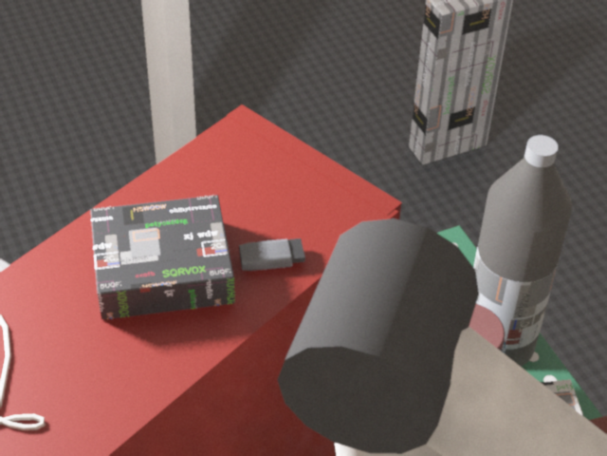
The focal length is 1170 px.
* **the plug at column 271, row 254 → the point at column 498, row 448 length (m):** 0.25
* **the box at column 161, row 256 depth from viewpoint (m):** 0.77
* **the point at column 548, row 335 z distance from camera (m):** 2.59
* **the point at column 361, row 145 depth value (m):** 3.01
* **the plug at column 271, row 254 depth estimate (m):** 0.80
* **the point at column 390, row 42 minus the point at column 503, row 316 depth (m):** 2.02
* **the bottle at column 523, row 245 distance from viewpoint (m):** 1.21
